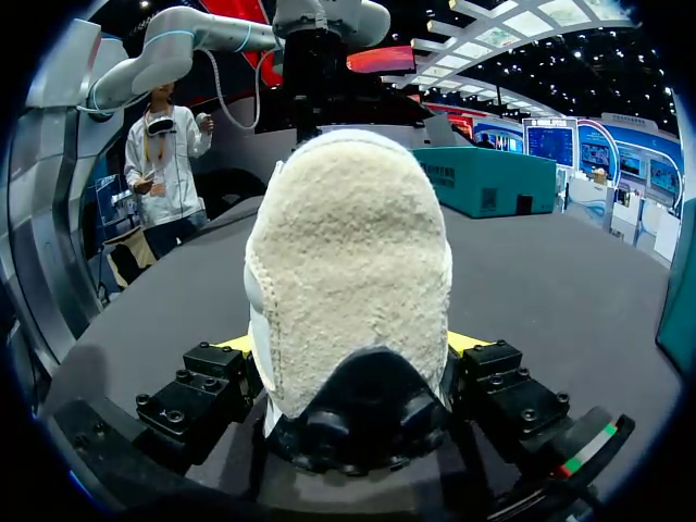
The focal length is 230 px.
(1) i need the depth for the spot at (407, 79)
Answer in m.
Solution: 4.601 metres
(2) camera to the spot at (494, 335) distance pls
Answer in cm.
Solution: 13.7 centimetres
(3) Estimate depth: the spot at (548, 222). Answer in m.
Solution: 0.368 metres
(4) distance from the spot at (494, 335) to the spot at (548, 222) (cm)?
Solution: 41.9 centimetres
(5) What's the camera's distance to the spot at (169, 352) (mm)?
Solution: 130 millimetres
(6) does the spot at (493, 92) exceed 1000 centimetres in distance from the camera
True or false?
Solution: False
